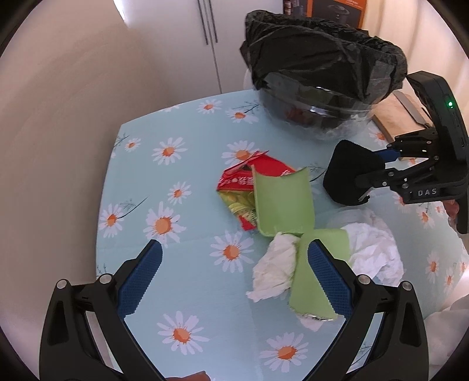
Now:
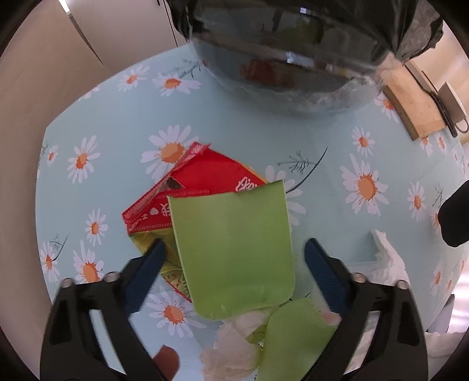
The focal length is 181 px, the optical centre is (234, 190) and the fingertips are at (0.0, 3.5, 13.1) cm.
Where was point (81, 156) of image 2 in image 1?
[168, 149]
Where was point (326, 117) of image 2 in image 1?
[333, 143]
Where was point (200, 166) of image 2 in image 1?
[261, 162]
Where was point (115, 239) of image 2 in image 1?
[197, 199]
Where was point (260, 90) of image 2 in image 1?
[295, 125]
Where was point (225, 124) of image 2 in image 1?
[274, 143]
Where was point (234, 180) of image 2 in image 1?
[280, 171]
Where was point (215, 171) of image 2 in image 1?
[269, 165]
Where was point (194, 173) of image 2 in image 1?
[257, 165]
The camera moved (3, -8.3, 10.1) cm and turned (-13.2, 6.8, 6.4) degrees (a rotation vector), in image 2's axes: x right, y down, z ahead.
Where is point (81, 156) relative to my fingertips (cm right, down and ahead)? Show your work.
In image 1: (168, 149)
Lens distortion: too large to triangulate
Depth by eye ≈ 16.5 cm
Right of the camera ≈ -19.3 cm
Down from the camera ≈ -4.3 cm
From the fingertips = (right, down, depth) − fingertips = (-19.3, -4.3, 16.5) − (0.0, 3.5, 13.1) = (-19.3, -7.8, 3.4) cm
Between the fingers? no
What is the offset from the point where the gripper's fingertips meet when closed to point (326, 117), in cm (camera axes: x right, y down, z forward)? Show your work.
In image 1: (333, 143)
Lens distortion: too large to triangulate
Depth by eye ≈ 16.6 cm
Right of the camera ≈ 10.0 cm
Down from the camera ≈ -7.9 cm
From the fingertips = (right, down, depth) − fingertips = (10.0, -7.9, 16.6) − (0.0, 3.5, 13.1) = (10.0, -11.4, 3.5) cm
Between the fingers? no
